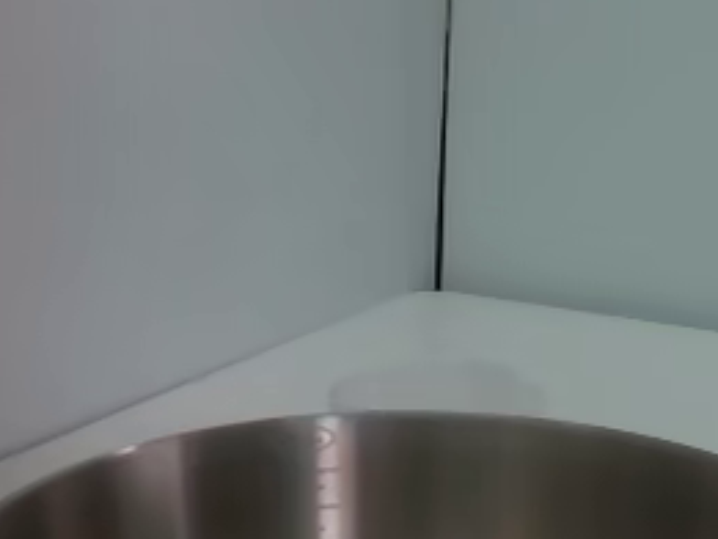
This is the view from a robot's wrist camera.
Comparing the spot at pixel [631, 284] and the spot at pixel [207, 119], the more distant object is the spot at pixel [631, 284].
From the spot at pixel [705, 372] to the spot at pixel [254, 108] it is 26.9 cm.
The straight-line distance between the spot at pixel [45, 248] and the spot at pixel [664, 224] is 41.6 cm.
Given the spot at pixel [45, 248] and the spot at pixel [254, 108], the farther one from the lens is the spot at pixel [254, 108].
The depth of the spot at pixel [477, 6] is 103.5 cm.
